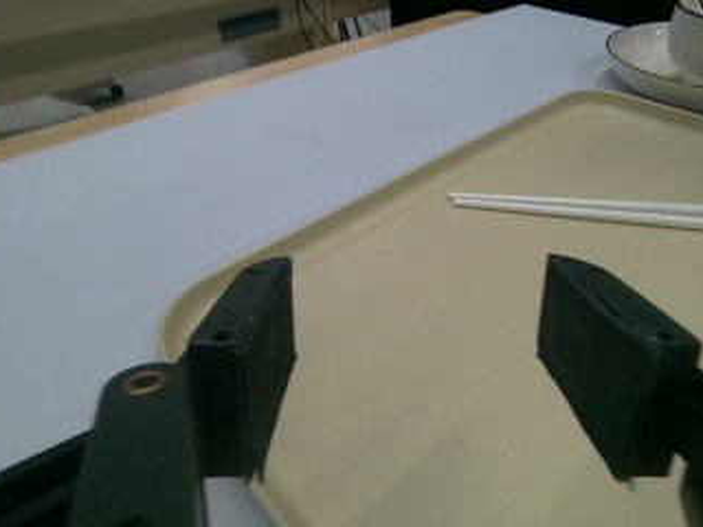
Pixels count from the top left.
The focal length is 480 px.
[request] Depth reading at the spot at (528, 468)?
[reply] I'd estimate 0.161 m.
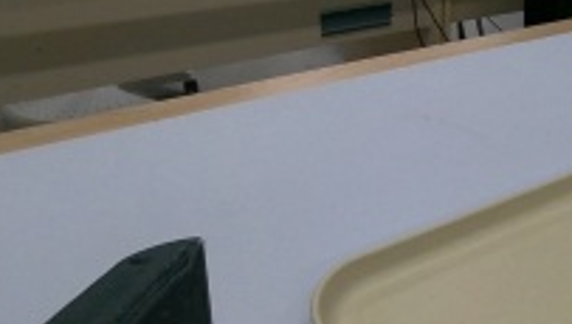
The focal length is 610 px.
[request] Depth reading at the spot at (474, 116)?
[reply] I'd estimate 0.394 m.
